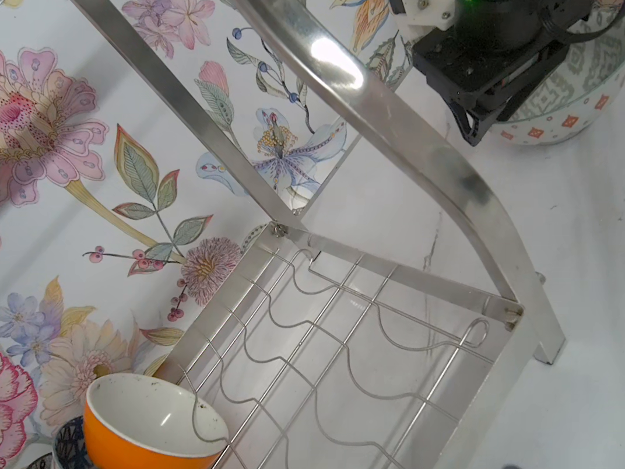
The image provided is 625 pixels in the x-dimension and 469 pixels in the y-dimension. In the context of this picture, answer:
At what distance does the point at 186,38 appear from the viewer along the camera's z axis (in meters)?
0.48

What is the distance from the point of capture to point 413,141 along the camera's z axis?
0.17 meters

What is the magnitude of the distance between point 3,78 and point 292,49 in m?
0.37

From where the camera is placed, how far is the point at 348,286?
388 millimetres

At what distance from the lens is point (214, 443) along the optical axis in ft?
1.02

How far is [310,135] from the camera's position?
0.59m

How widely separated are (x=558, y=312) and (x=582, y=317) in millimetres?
14

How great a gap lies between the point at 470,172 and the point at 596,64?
0.774 feet

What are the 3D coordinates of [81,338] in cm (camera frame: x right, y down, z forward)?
(-27.4, 11.5, 45.1)

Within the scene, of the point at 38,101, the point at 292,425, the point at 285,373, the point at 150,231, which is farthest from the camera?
the point at 150,231

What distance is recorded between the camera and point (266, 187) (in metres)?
0.40

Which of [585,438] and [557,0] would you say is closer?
[585,438]

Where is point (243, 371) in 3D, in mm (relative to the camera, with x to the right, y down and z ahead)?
(-73, 135, 402)

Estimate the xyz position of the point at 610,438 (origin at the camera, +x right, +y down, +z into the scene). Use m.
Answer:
(0.157, 0.101, 0.203)

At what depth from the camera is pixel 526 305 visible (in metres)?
0.21

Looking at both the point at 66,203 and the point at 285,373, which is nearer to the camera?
the point at 285,373

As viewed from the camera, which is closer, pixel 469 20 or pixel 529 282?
pixel 529 282

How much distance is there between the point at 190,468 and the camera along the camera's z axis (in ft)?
0.87

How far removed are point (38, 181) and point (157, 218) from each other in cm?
12.5

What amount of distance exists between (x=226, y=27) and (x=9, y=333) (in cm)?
41.6

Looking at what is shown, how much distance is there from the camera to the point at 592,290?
0.26 meters

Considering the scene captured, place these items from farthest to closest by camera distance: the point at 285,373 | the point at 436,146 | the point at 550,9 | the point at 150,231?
the point at 150,231, the point at 285,373, the point at 550,9, the point at 436,146

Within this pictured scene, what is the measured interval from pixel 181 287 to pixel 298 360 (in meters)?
0.22
